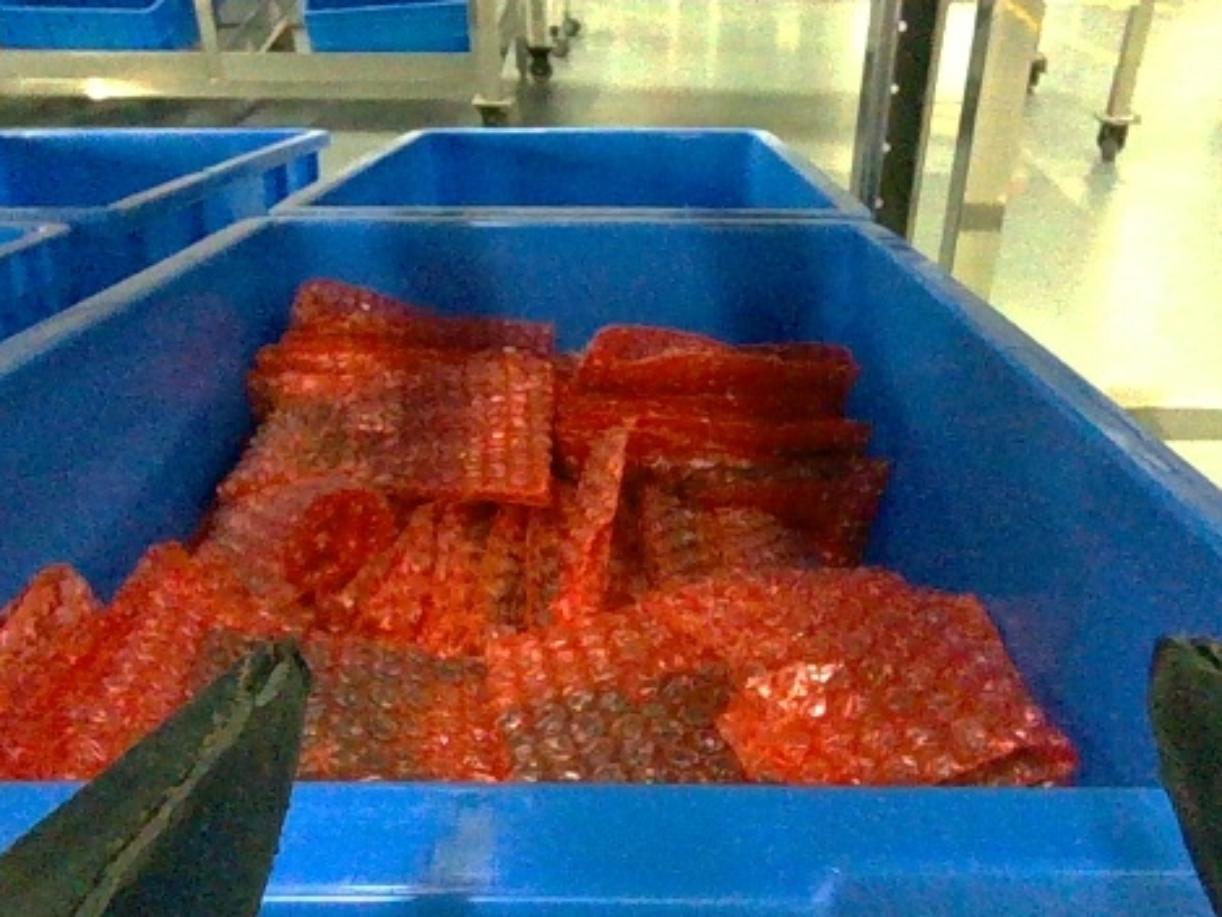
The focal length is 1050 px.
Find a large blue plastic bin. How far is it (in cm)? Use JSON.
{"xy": [462, 168], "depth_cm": 98.4}
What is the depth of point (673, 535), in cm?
44.3
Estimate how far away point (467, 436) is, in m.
0.461
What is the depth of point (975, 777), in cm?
26.5
